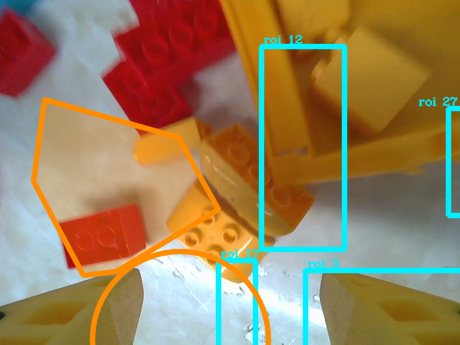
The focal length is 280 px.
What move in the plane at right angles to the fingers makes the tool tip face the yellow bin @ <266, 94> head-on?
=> right 1.7 cm; up 4.8 cm
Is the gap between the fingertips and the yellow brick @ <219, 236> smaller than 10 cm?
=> yes
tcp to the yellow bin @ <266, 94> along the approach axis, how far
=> 7.3 cm
